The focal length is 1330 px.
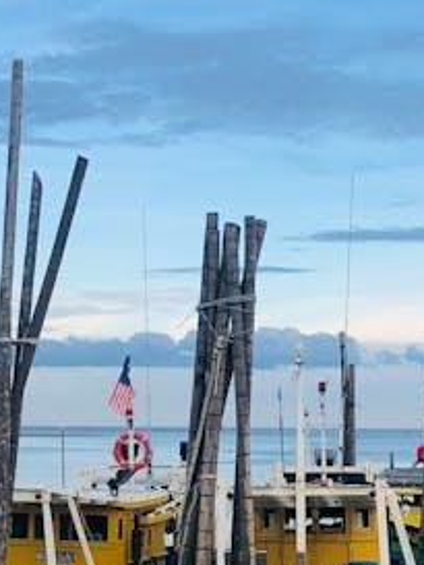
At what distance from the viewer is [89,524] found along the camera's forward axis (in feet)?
81.0

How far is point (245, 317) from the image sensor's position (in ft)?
59.6

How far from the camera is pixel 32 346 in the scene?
59.2 ft

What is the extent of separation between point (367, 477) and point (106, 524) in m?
5.04

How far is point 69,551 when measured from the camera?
2429 cm

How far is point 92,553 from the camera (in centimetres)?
2435

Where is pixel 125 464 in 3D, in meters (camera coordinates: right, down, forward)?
(-1.75, 3.69, 26.71)

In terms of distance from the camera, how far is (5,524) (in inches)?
683

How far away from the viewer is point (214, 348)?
18023 mm

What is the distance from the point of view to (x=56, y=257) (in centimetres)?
1859

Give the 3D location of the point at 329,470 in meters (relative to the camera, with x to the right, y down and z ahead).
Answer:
(2.24, 3.57, 25.19)

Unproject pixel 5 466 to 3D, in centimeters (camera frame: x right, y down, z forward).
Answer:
(-276, 245, 1750)

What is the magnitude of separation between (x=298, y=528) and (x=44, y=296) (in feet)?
20.1

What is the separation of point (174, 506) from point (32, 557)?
415 cm

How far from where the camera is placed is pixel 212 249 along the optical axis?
1887 cm
